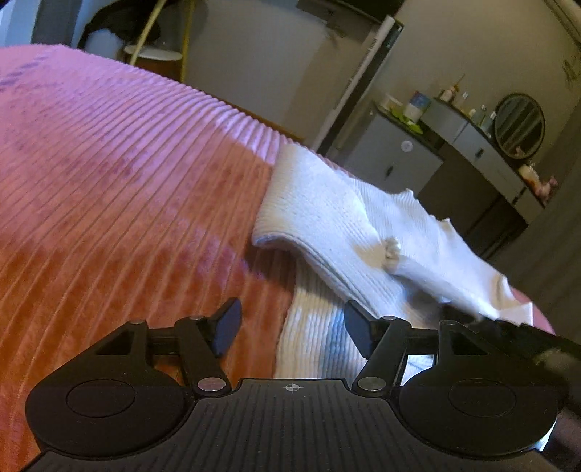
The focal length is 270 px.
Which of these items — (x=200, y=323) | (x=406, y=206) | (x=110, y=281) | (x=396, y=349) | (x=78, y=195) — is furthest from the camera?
(x=406, y=206)

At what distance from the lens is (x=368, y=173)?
1.226 metres

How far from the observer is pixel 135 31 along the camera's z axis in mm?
1043

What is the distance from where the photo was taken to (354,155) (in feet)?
3.895

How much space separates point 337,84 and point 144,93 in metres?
1.401

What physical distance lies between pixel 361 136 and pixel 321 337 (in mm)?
1150

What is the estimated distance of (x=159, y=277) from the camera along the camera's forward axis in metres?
0.143

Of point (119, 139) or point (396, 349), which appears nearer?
point (396, 349)

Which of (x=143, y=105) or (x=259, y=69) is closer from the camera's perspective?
(x=143, y=105)

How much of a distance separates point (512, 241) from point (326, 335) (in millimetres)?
1721

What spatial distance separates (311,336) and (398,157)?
1185 mm

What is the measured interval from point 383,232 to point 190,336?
24.0cm

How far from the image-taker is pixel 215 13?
3.870ft

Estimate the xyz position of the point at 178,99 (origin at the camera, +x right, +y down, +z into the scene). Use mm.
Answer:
(-147, -186, 301)

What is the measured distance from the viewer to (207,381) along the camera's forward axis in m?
0.063

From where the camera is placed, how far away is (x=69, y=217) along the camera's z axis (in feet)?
0.441

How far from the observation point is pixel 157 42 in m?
1.226

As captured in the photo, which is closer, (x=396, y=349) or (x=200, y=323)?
(x=396, y=349)

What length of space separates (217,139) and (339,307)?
21.1 centimetres

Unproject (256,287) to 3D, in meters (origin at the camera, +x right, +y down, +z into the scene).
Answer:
(-0.022, 0.029, 0.171)

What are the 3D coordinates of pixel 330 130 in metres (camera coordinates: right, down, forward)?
(0.199, -0.563, 1.297)

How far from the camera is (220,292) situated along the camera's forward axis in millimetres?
157

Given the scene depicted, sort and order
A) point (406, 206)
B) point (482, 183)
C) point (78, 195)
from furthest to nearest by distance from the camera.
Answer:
point (482, 183), point (406, 206), point (78, 195)
